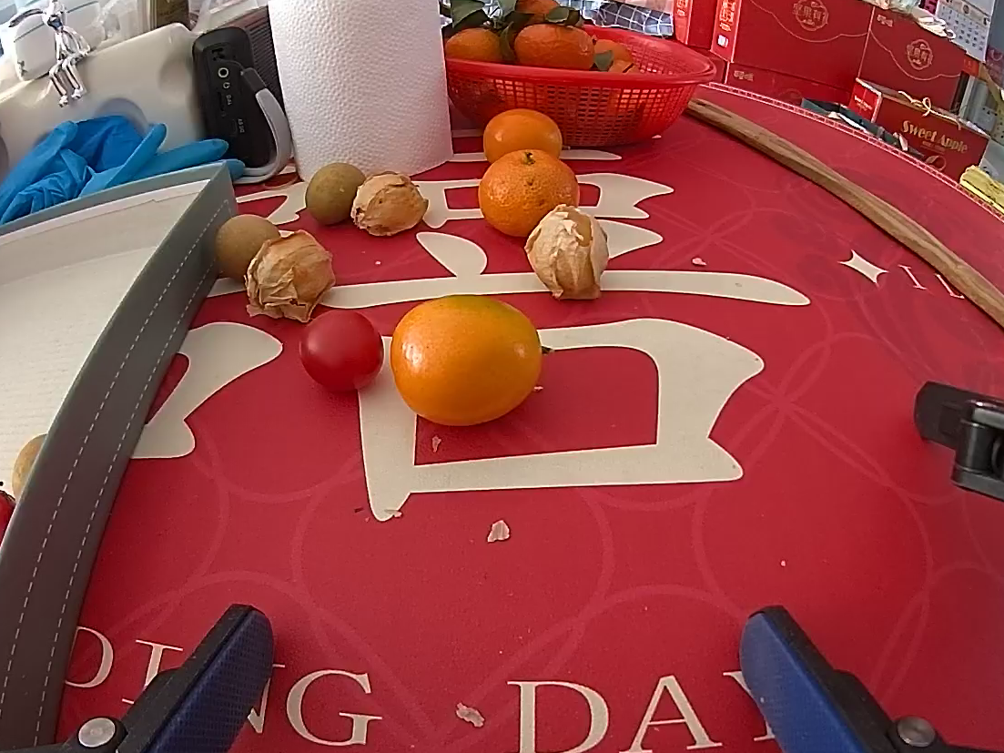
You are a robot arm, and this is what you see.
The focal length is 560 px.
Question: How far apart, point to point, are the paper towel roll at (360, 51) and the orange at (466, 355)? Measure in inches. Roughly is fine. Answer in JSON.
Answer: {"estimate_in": 7}

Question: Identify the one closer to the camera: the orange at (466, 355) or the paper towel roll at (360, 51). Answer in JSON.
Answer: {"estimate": "orange"}

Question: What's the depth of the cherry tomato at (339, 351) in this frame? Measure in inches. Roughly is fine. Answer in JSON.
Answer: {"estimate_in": 6}

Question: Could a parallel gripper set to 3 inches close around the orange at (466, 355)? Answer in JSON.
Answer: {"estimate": true}

